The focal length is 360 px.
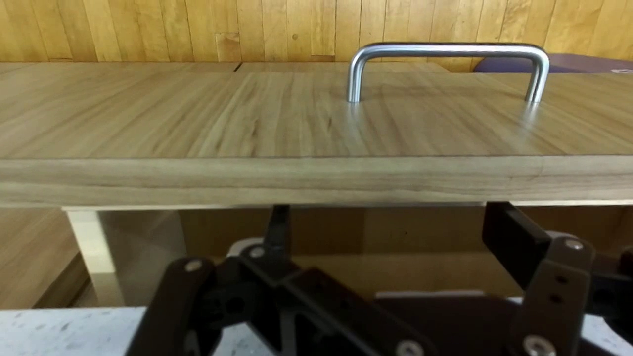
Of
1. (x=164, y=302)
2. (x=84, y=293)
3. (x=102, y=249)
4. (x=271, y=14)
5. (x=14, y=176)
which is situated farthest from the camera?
(x=271, y=14)

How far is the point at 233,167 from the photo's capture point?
130mm

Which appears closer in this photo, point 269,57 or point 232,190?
point 232,190

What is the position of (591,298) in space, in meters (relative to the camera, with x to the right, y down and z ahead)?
(0.086, 0.038, 0.114)

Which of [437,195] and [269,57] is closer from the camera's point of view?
[437,195]

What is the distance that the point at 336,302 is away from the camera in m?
0.09

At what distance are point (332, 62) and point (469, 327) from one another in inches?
32.05

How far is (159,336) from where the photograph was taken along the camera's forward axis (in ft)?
0.27

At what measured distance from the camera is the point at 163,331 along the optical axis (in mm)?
84

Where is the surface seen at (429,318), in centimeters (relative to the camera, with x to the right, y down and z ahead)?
(2.7, 3.4, 8.8)

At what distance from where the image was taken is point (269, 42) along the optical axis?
0.82 m

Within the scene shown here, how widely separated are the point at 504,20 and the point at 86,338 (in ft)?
3.14

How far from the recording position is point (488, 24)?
829 mm

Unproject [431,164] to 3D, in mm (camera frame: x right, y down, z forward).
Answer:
(41, -5, 132)

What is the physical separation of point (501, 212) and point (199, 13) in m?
0.81

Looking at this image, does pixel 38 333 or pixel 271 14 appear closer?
pixel 38 333

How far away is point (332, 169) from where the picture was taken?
0.13 meters

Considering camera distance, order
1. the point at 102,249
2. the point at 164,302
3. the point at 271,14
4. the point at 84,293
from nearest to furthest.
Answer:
the point at 164,302 → the point at 102,249 → the point at 84,293 → the point at 271,14

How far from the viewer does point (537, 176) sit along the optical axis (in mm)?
136

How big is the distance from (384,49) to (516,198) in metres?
0.09

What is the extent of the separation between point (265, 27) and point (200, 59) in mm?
164

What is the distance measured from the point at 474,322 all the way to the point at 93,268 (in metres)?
0.17

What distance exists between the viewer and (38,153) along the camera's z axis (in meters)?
0.13
